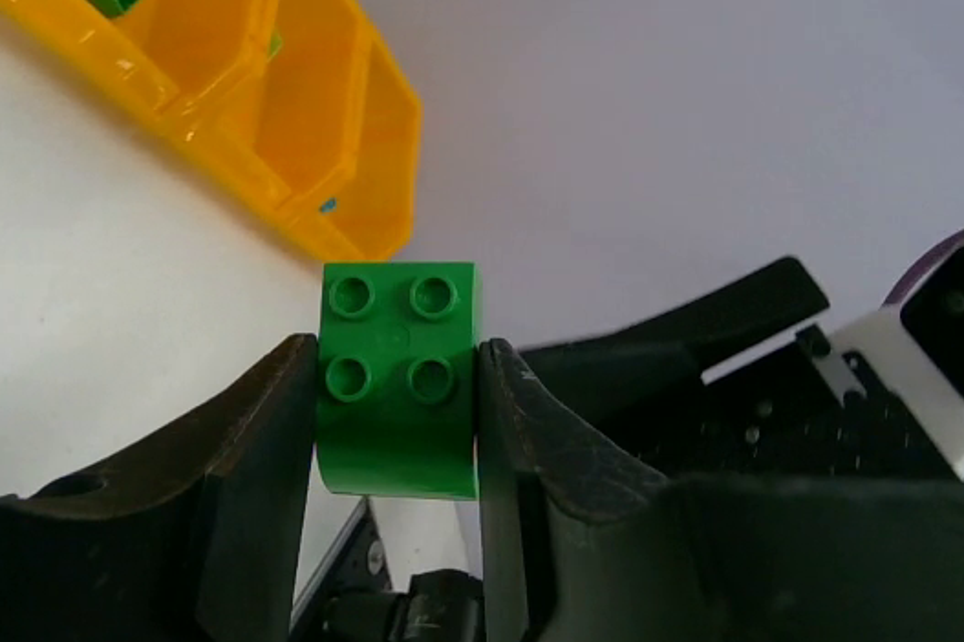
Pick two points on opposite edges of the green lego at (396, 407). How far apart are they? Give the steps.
Physical size ~ 4.6 cm
Edge pixels: (395, 495), (400, 264)
Size in pixels = sqrt((400 - 395)**2 + (495 - 264)**2) = 231 px
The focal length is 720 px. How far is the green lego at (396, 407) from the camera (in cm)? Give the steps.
Distance = focal length * physical size / size in pixels = 720 * 4.6 / 231 = 14.3 cm
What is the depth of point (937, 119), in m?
0.573
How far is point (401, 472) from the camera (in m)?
0.138
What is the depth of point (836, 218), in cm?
62.4
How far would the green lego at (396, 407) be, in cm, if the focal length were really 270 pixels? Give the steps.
Distance = focal length * physical size / size in pixels = 270 * 4.6 / 231 = 5.4 cm
